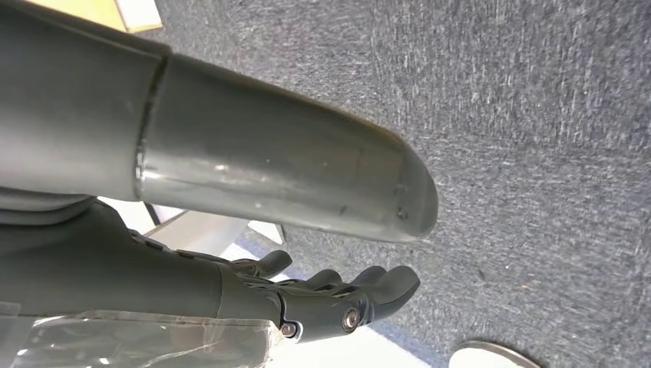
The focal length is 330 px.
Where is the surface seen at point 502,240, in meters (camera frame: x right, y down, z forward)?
(0.415, 0.121, 0.765)

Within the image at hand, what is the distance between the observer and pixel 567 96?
0.550m

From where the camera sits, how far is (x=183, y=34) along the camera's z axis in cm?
138.7

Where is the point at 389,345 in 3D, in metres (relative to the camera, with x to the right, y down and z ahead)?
(0.258, 0.623, 1.302)

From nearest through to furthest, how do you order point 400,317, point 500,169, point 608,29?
point 608,29 → point 500,169 → point 400,317

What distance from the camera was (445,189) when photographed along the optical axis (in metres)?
0.814

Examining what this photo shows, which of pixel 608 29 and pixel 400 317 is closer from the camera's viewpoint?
pixel 608 29

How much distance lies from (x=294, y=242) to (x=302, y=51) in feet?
2.861

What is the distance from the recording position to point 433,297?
102.3 centimetres

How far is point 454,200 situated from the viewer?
0.812m

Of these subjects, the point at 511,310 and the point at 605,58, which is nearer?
the point at 605,58

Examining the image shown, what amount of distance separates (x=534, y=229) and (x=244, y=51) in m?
1.015

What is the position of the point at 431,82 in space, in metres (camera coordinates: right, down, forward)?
(0.230, -0.229, 0.710)

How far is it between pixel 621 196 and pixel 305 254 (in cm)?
114.7

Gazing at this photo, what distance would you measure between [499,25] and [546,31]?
7.6 cm

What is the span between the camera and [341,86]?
2.939ft

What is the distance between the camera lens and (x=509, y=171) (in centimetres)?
67.9

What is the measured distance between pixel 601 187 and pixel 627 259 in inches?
5.96

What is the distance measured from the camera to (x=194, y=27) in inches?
51.02

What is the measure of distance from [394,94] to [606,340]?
70.7 cm

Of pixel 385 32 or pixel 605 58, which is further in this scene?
pixel 385 32

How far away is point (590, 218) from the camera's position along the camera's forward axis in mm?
611

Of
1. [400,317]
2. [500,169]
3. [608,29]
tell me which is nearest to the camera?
[608,29]
